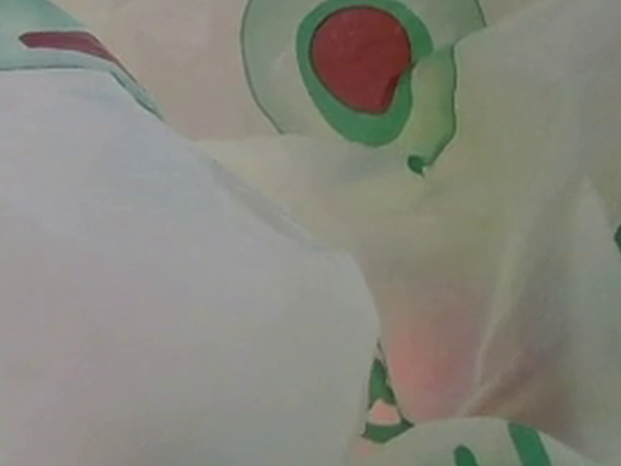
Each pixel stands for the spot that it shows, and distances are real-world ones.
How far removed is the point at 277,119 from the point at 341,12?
3.7 cm

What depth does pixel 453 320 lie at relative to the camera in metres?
0.224

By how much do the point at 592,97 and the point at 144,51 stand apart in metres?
0.157

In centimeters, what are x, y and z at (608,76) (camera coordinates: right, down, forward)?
(6.8, -3.7, 21.8)

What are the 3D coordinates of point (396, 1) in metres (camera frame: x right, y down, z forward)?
(0.024, -0.066, 0.260)

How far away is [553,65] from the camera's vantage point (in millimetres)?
221

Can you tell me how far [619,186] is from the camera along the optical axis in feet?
0.699

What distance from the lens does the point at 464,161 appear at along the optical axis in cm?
23.5

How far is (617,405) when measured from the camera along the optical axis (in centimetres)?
19.6

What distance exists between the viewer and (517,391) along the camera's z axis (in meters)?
0.208

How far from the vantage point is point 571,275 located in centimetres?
20.8

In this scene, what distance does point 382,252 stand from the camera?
0.234 meters

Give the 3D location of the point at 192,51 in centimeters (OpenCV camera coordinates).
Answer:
(-4.1, -6.3, 30.5)

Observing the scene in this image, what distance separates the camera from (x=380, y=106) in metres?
0.254
